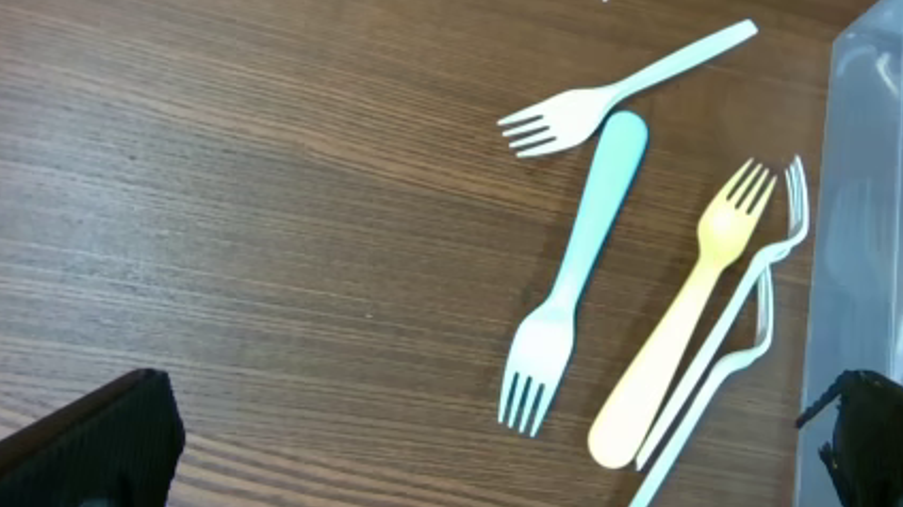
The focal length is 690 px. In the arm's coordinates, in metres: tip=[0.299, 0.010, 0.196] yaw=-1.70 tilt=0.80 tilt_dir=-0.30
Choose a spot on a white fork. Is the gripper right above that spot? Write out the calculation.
White fork: at (548, 126)
Going straight down, the gripper lands at: (420, 397)
Gap right in the picture ≈ 0.056 m
Gap up in the picture ≈ 0.126 m
Picture right, in the arm's axes = (cos(yaw), sin(yaw)) = (cos(-1.70), sin(-1.70)) = (-0.129, -0.992)
Picture up, in the arm's axes = (-sin(yaw), cos(yaw)) = (0.992, -0.129)
Move = gap right · picture right + gap up · picture up = 0.056 · (-0.129, -0.992) + 0.126 · (0.992, -0.129) = (0.118, -0.072) m
New position = tip + move = (0.299, 0.010) + (0.118, -0.072) = (0.417, -0.062) m
Length of the move = √(0.118² + (-0.072)²) = 0.138 m
Lined up (within 0.02 m)? 0.138 ≥ 0.02, so no
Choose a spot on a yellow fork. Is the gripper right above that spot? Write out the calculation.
Yellow fork: at (733, 211)
Going straight down, the gripper lands at: (420, 397)
Gap right in the picture ≈ 0.148 m
Gap up in the picture ≈ 0.087 m
Picture right, in the arm's axes = (cos(yaw), sin(yaw)) = (cos(-1.70), sin(-1.70)) = (-0.129, -0.992)
Picture up, in the arm's axes = (-sin(yaw), cos(yaw)) = (0.992, -0.129)
Move = gap right · picture right + gap up · picture up = 0.148 · (-0.129, -0.992) + 0.087 · (0.992, -0.129) = (0.067, -0.158) m
New position = tip + move = (0.299, 0.010) + (0.067, -0.158) = (0.366, -0.148) m
Length of the move = √(0.067² + (-0.158)²) = 0.172 m
Lined up (within 0.02 m)? 0.172 ≥ 0.02, so no
